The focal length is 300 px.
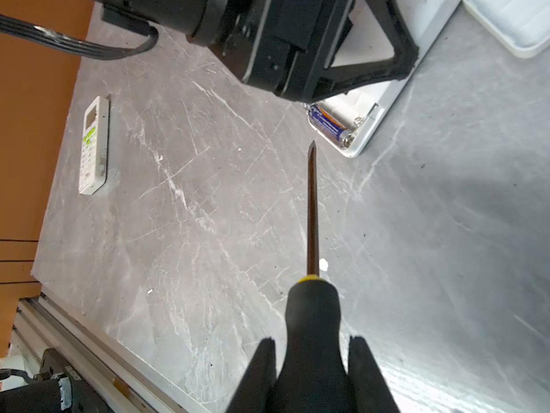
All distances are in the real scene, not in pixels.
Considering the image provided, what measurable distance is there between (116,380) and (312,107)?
0.374 metres

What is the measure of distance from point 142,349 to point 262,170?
0.728 feet

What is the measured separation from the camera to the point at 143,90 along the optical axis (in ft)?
1.410

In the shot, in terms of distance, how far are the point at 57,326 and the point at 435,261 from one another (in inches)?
23.59

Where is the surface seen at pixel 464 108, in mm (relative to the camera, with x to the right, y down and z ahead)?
(106, -51, 153)

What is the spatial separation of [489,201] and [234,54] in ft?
0.453

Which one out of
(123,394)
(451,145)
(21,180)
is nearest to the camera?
(451,145)

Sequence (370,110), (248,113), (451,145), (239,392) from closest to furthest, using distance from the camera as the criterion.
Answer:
(239,392)
(451,145)
(370,110)
(248,113)

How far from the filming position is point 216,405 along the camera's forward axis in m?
0.257

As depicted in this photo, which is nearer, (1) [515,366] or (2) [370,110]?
(1) [515,366]

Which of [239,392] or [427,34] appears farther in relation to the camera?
[427,34]

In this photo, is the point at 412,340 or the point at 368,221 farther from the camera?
the point at 368,221

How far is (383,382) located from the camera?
0.075 meters

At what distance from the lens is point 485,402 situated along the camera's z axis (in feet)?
0.446

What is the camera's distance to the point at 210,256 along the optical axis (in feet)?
0.935

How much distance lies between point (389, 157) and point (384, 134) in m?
0.015

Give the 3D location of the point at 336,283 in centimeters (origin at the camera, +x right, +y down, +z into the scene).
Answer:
(4.1, 4.6, 19.6)

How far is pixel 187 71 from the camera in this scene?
359mm

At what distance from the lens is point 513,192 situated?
0.134 meters

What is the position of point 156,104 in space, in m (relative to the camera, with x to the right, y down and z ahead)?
(-0.148, -0.123, 0.398)

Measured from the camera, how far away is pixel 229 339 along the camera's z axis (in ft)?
0.840

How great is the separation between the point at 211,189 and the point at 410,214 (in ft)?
0.623

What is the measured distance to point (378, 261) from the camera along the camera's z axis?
0.178 meters
